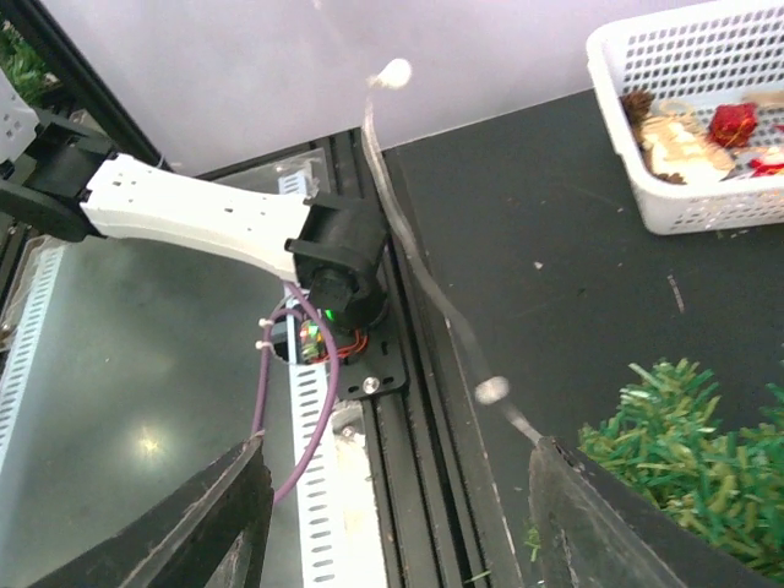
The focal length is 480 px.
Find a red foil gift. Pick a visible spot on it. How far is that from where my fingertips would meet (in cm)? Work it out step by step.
Where the fingertips would meet: pixel (400, 462), depth: about 9.6 cm
Red foil gift: pixel (733, 123), depth: about 49.9 cm
Ahead = object depth - fingertip depth = 49.9 - 9.6 = 40.3 cm
Right of the fingertips: about 36.1 cm
Down from the fingertips: about -21.5 cm
Straight-line distance = sqrt(ahead^2 + right^2 + down^2) = sqrt(40.3^2 + 36.1^2 + (-21.5)^2) = 58.2 cm
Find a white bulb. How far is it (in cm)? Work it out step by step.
Pixel: (396, 74)
Opposite edges: (382, 86), (409, 63)
Size in the image = sqrt((409 - 382)^2 + (86 - 63)^2) = 35 px
Real size: about 4.6 cm
Depth = focal length * real size / size in the image = 480 * 4.6 / 35 = 63.1 cm
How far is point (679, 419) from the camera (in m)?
0.19
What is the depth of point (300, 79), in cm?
62.2
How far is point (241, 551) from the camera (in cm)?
8.1
